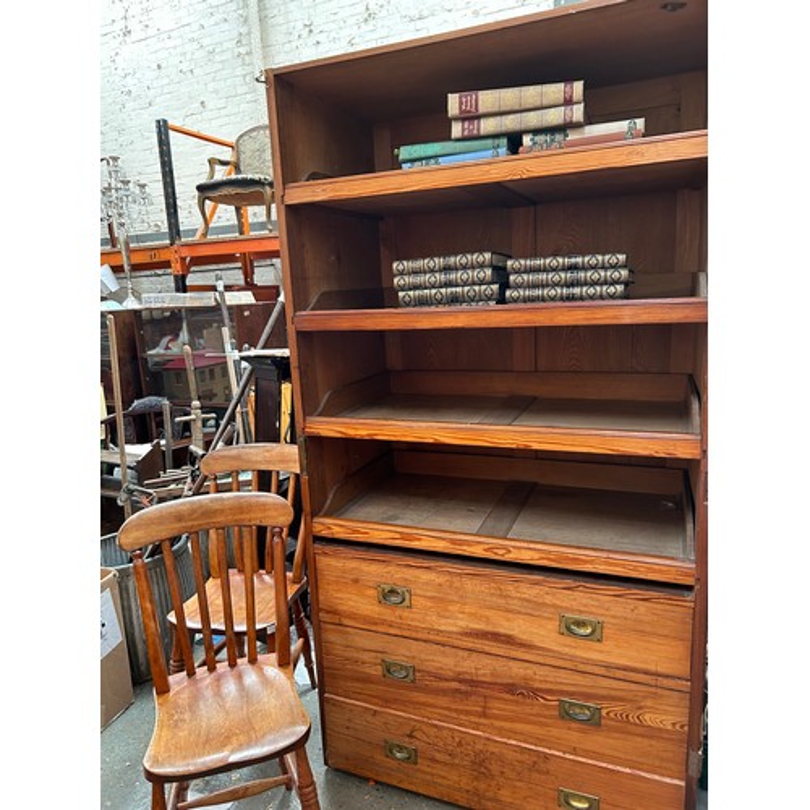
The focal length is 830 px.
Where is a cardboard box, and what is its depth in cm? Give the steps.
Position in the image: (112, 652)
Edges: (109, 569), (115, 716)
Size in the image = √((115 - 109)² + (716 - 569)²) = 147 px
Real size ≈ 43.8 cm
Depth = focal length · real size / size in the image = 830 · 43.8 / 147 = 247.3 cm
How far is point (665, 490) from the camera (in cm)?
218.1
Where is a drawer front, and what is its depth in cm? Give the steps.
Position in the image: (506, 611)
Edges: (318, 579), (687, 640)
Size in the image = √((687 - 318)² + (640 - 579)²) = 374 px
Real size ≈ 86.2 cm
Depth = focal length · real size / size in the image = 830 · 86.2 / 374 = 191.3 cm
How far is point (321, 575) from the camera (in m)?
2.105
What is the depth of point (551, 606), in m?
1.877
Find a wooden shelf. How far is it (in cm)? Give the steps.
Position in the image: (519, 179)
Edges: (285, 201), (707, 159)
Size in the image = √((707 - 285)² + (201 - 159)²) = 424 px
Real size ≈ 92.7 cm
Depth = focal length · real size / size in the image = 830 · 92.7 / 424 = 181.5 cm
